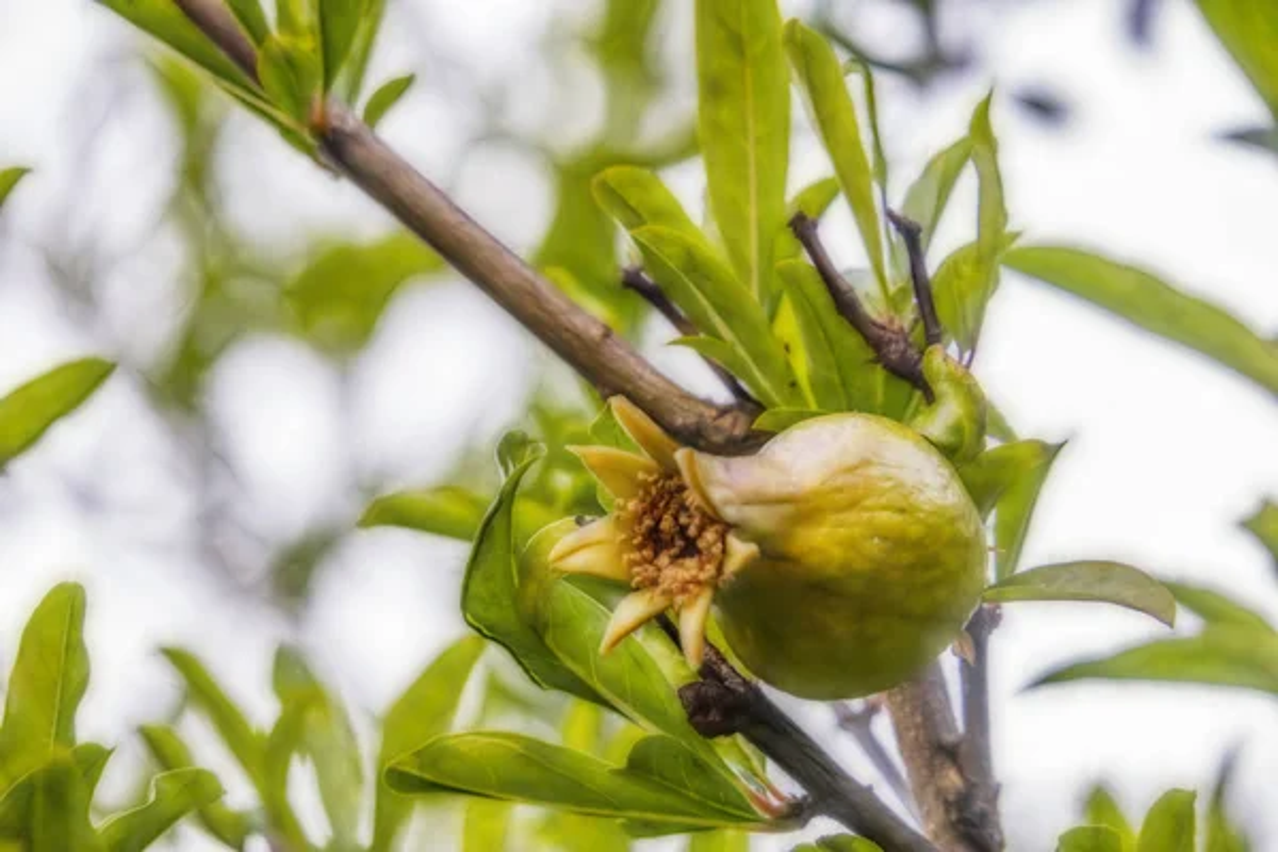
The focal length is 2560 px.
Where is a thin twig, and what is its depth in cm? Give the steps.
Position in the image: (859, 316)
Edges: (791, 220), (931, 401)
Apparent size = √((931 - 791)² + (401 - 220)²) = 229 px
True size ≈ 3.3 cm
Distance from the camera = focal length · true size / apparent size = 2560 · 3.3 / 229 = 36.9 cm
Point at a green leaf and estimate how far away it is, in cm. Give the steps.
Position in the image: (548, 778)
Edges: (395, 761), (757, 816)
Apparent size = √((757 - 395)² + (816 - 761)²) = 366 px
True size ≈ 5.1 cm
Distance from the camera = focal length · true size / apparent size = 2560 · 5.1 / 366 = 35.7 cm
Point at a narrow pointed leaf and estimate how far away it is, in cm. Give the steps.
Position in the image: (838, 133)
Edges: (797, 22), (887, 282)
Apparent size = √((887 - 797)² + (282 - 22)²) = 275 px
True size ≈ 4.1 cm
Distance from the camera = focal length · true size / apparent size = 2560 · 4.1 / 275 = 38.2 cm
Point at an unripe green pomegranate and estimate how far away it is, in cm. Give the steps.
Position in the image: (793, 548)
Edges: (563, 539), (980, 574)
Apparent size = √((980 - 563)² + (574 - 539)²) = 418 px
True size ≈ 5.4 cm
Distance from the camera = focal length · true size / apparent size = 2560 · 5.4 / 418 = 33.1 cm
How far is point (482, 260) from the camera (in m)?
0.387
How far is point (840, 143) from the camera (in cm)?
38.4
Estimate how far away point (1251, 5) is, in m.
0.391
